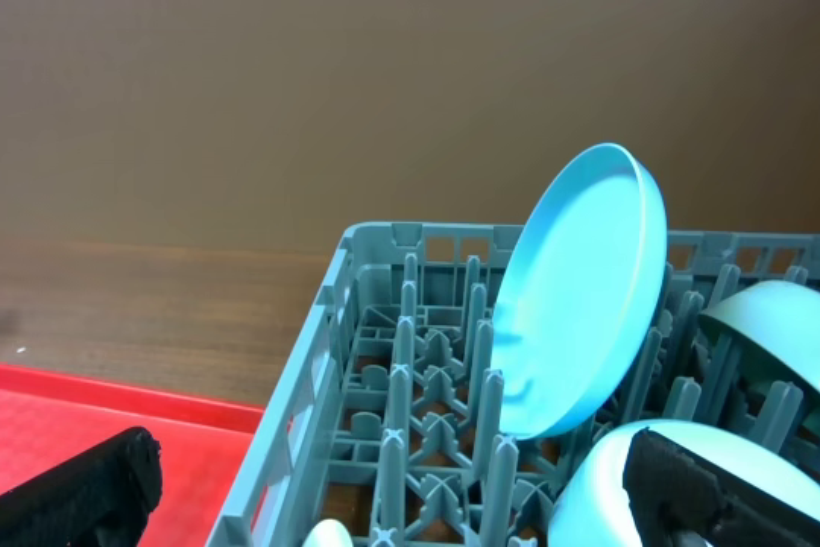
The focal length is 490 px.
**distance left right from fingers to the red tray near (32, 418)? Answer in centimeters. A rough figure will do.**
left by 27

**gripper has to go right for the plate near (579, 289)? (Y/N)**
Y

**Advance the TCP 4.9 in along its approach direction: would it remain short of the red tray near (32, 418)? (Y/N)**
Y

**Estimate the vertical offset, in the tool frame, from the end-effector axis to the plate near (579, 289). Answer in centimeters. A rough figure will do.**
down by 7

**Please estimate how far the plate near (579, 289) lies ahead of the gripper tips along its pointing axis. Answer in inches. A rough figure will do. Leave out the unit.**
9

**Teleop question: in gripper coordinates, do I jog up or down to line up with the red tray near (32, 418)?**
down

